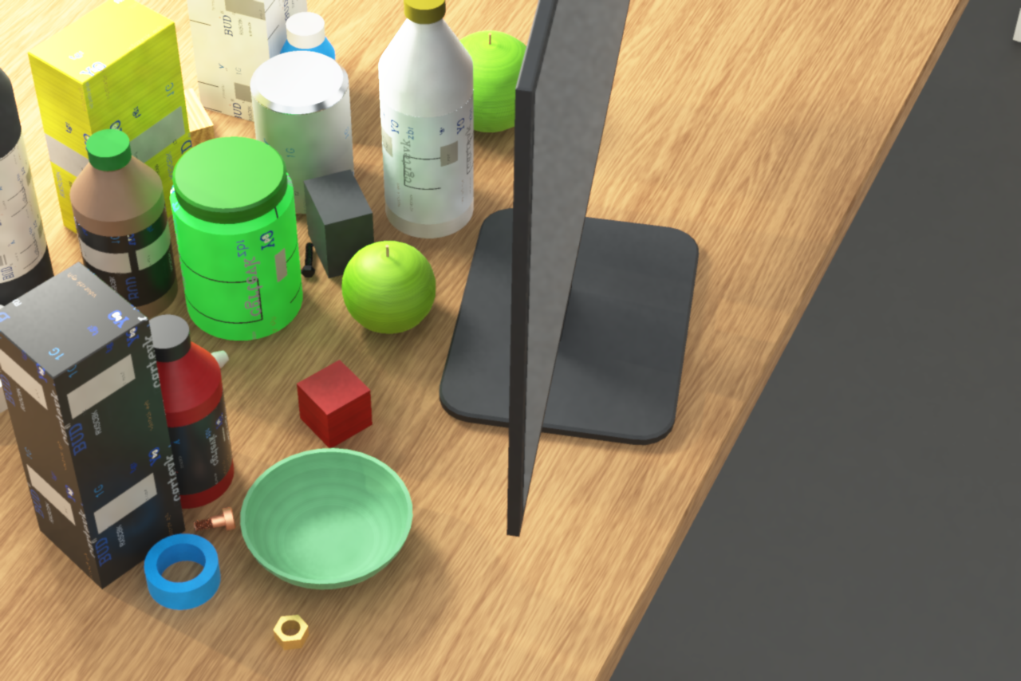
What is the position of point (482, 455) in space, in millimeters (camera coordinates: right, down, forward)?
(-20, 81, 1368)

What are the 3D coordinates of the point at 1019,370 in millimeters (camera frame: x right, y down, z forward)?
(698, 41, 2682)

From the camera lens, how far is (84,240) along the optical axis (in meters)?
1.405

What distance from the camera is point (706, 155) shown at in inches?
62.57

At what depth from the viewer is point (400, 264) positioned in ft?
4.623

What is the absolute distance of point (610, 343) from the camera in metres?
1.430

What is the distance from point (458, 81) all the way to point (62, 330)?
0.391 m

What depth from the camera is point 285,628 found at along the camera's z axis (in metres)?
1.262

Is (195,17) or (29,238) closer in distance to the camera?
(29,238)

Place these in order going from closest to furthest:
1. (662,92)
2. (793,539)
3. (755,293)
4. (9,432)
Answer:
(9,432), (755,293), (662,92), (793,539)

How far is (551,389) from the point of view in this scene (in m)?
1.398

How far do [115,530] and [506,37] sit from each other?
54.3 centimetres

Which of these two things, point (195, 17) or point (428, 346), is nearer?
point (428, 346)

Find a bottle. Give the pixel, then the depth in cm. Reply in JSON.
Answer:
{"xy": [427, 124], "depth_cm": 143.5}

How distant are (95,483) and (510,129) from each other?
1.764 feet

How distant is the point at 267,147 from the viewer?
1.388 meters

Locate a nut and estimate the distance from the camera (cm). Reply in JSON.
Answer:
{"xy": [291, 624], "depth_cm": 126.2}

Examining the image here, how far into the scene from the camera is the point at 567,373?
1409 mm

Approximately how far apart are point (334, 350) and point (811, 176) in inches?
16.54
